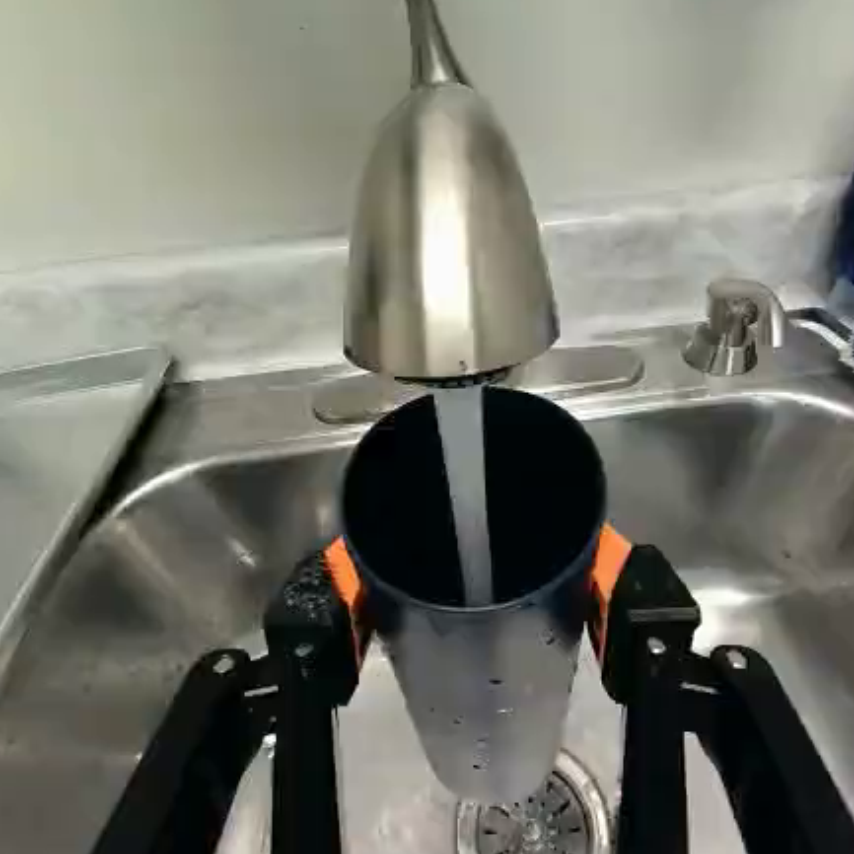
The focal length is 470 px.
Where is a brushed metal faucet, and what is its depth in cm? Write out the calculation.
Location: (744, 310)
Endpoints: (721, 376), (757, 282)
Size in pixels = sqrt((757 - 721)^2 + (376 - 282)^2) = 101 px
Actual size: about 7.3 cm
Depth = focal length * actual size / size in pixels = 470 * 7.3 / 101 = 34.0 cm
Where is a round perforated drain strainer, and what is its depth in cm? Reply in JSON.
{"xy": [539, 847], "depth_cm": 33.9}
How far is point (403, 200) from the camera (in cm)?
10.0
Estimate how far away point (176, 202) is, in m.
0.37
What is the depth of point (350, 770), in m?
0.38
